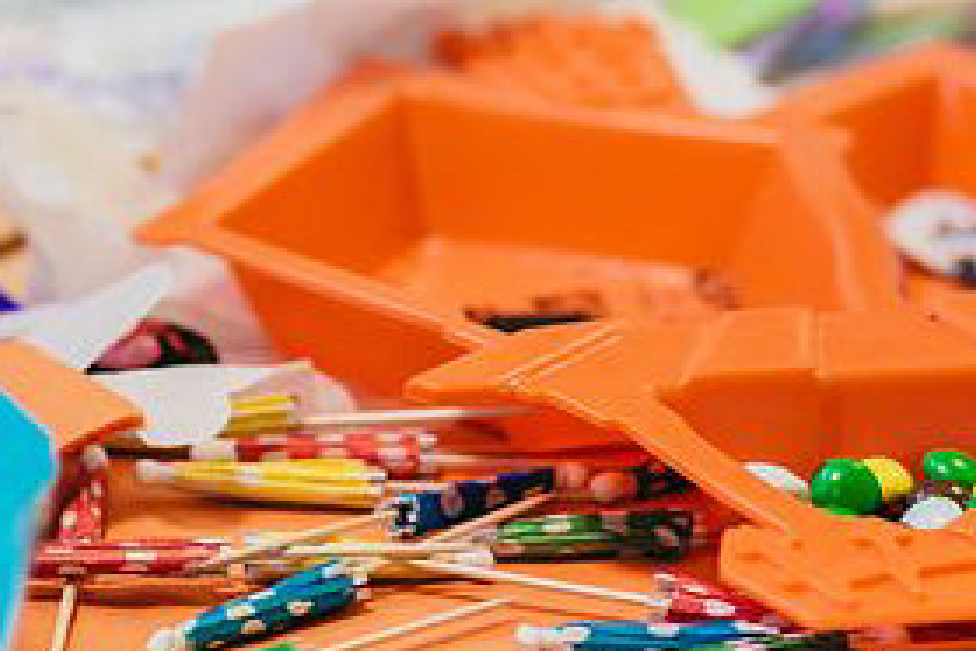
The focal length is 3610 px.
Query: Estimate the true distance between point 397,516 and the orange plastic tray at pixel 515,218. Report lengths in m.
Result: About 0.172 meters, straight-line.
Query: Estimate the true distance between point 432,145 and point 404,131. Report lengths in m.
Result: About 0.008 meters, straight-line.
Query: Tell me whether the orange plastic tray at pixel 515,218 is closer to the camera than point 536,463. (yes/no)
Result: no
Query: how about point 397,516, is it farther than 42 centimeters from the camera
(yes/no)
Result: yes
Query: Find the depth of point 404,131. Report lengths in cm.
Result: Roughly 92.6 centimeters from the viewpoint.
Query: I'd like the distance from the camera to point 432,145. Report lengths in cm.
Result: About 92.5 centimeters from the camera.
